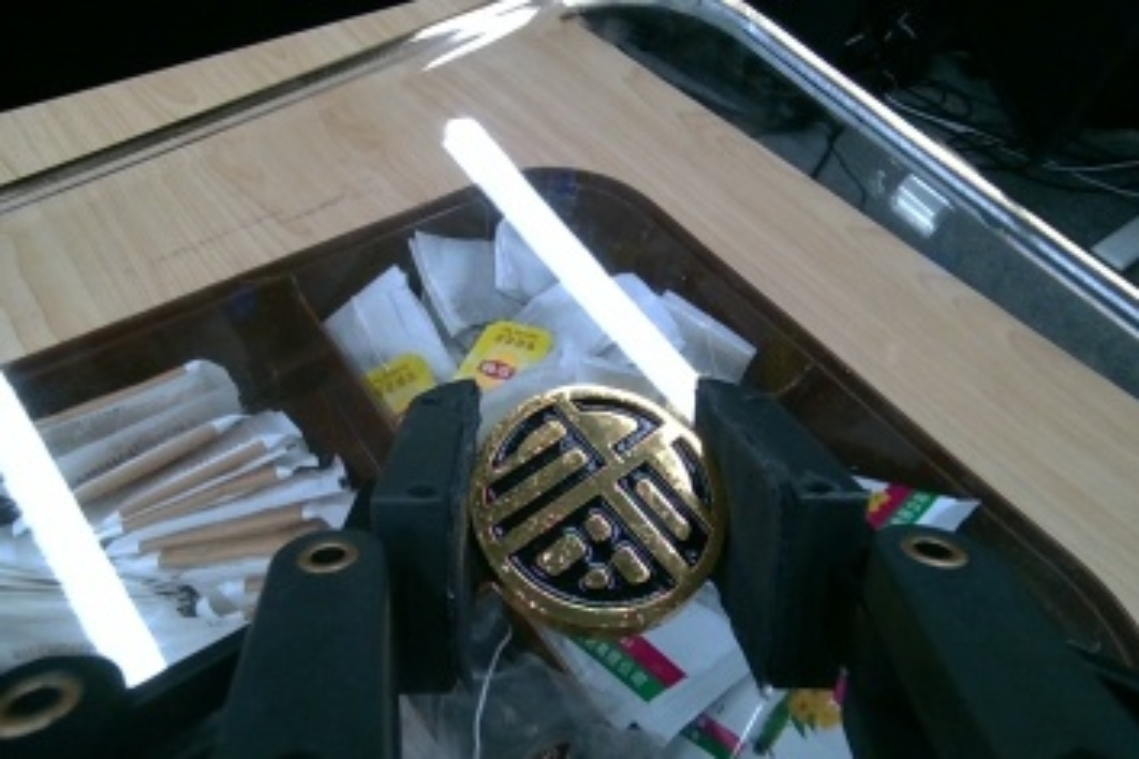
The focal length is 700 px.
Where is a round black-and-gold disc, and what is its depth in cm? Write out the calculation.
Position in the image: (596, 516)
Edge pixels: (555, 390), (635, 631)
Span in pixels = sqrt((635 - 555)^2 + (631 - 390)^2) = 254 px
Actual span ≈ 3.3 cm
Distance from the camera = focal length * actual span / span in pixels = 700 * 3.3 / 254 = 9.1 cm
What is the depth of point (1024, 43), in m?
1.429
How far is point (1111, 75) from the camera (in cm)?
122.8
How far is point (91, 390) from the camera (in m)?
0.209
